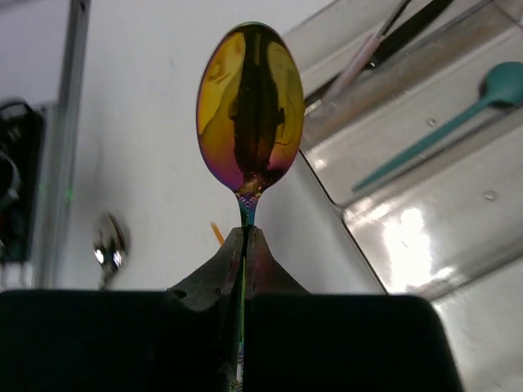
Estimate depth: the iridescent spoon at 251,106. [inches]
4.7
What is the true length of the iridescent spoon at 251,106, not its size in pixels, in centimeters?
7.2
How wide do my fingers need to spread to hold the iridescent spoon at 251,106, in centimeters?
4.3
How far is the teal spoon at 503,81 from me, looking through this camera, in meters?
0.258
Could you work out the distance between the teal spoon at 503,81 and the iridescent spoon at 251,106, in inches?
10.0
